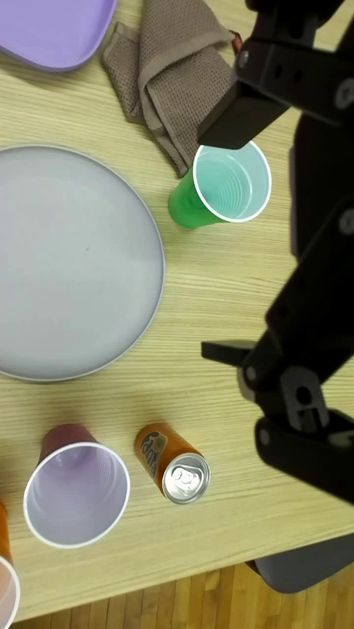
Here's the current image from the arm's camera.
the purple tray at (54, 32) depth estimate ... 16.3in.
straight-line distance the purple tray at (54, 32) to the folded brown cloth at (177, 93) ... 6.0in.
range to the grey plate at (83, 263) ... 16.9in.
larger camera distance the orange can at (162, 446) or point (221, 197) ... Point (221, 197).
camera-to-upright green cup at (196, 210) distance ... 15.6in.
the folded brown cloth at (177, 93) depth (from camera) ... 17.6in.
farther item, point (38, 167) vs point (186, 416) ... Point (186, 416).
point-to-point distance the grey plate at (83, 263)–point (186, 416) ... 9.4in.
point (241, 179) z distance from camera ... 17.4in.
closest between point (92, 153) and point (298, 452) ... Point (298, 452).
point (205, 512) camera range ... 19.5in.
